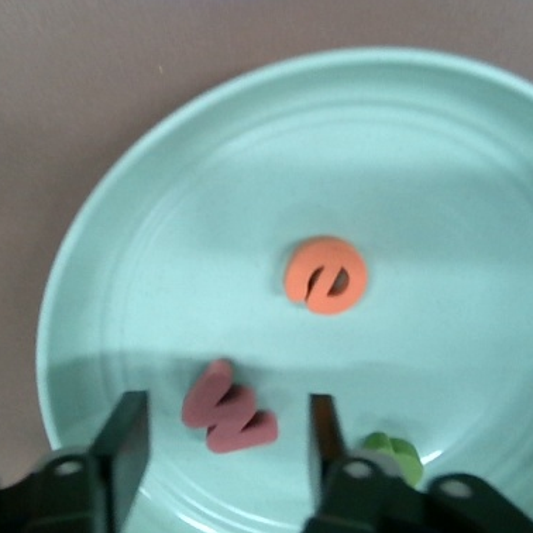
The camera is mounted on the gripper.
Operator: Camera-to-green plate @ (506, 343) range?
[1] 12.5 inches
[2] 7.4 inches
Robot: [2] 7.4 inches
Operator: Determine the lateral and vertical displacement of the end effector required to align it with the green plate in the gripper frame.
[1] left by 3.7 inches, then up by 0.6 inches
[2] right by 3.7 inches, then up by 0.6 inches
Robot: [2] right by 3.7 inches, then up by 0.6 inches
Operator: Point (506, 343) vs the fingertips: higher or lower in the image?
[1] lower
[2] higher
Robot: [2] higher
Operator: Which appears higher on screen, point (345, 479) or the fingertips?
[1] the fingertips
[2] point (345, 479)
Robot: [1] the fingertips
